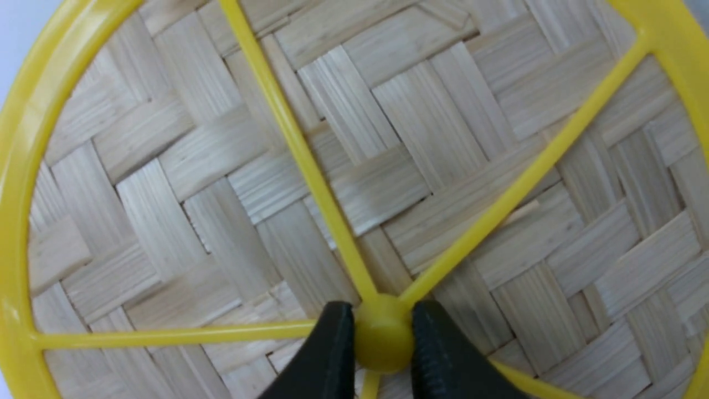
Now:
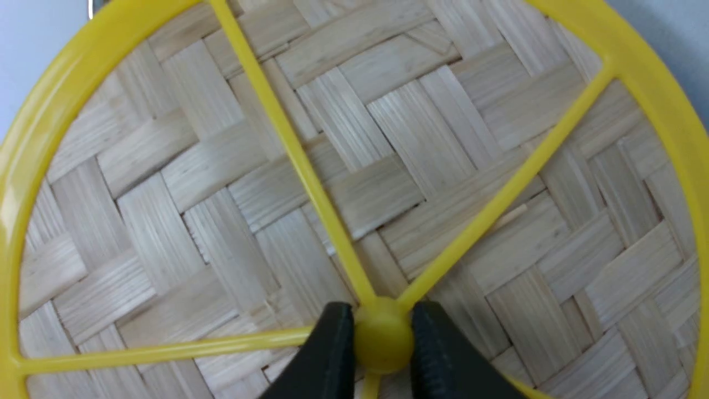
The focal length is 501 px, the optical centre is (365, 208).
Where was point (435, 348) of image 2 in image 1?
on the gripper
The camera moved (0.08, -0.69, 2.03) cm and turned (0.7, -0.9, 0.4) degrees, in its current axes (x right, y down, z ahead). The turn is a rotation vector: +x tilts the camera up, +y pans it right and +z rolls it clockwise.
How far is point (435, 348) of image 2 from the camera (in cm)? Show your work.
Same point in image 1: it moves with the camera, so can't triangulate
Depth ~ 9.2 cm
